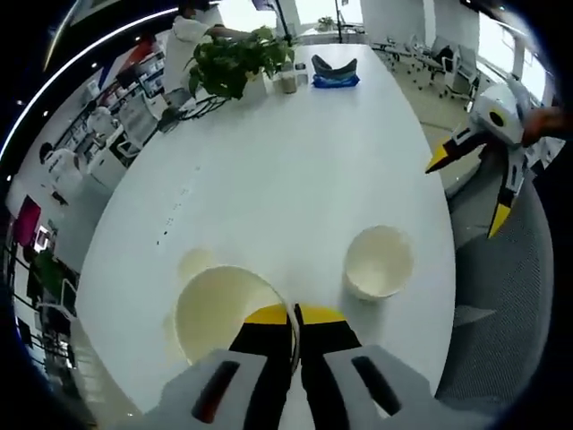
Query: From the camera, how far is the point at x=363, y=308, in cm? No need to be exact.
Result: 23 cm.
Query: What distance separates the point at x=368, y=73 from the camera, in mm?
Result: 628 mm.
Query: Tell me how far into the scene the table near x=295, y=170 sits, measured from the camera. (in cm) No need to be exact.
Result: 39 cm.
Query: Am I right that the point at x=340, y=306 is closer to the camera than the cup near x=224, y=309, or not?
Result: No.
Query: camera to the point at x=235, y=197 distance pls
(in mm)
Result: 381 mm.
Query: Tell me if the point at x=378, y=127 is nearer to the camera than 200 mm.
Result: No.
